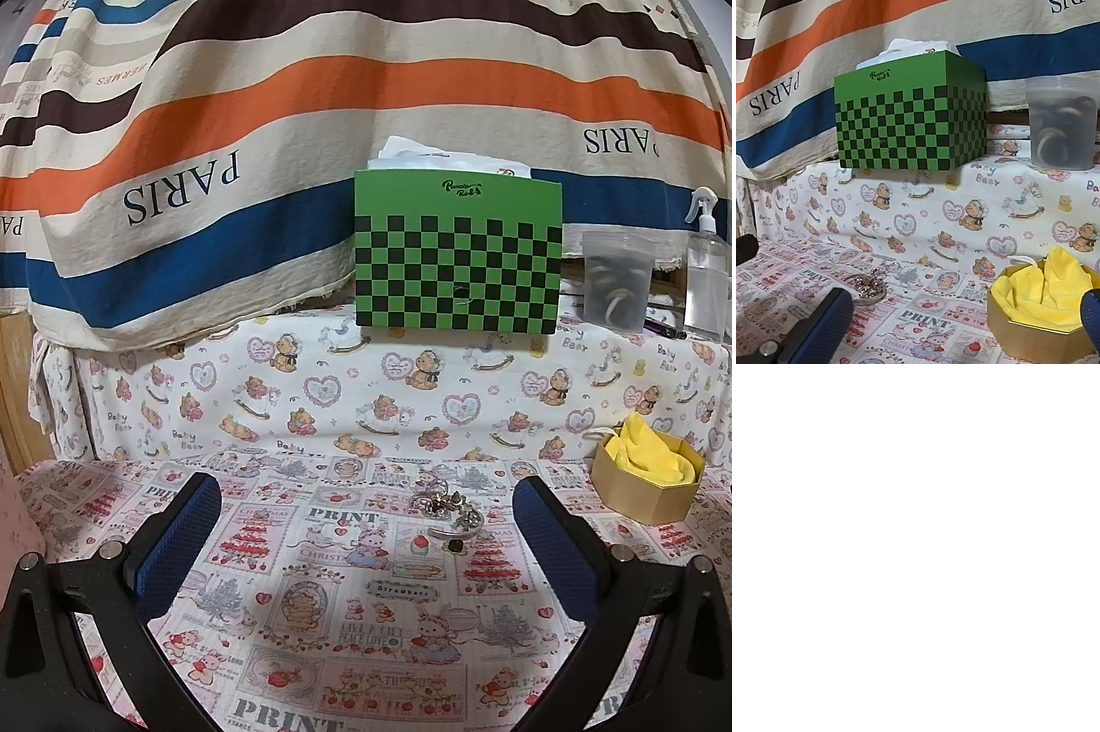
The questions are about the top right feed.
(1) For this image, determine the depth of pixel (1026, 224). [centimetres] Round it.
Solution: roughly 28 cm
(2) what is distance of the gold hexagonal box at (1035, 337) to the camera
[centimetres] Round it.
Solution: roughly 17 cm
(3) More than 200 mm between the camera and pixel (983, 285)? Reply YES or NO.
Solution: YES
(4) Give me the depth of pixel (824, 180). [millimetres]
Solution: roughly 435 mm
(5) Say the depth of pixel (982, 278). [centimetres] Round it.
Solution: roughly 31 cm
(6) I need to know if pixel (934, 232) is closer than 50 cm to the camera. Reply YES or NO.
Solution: YES
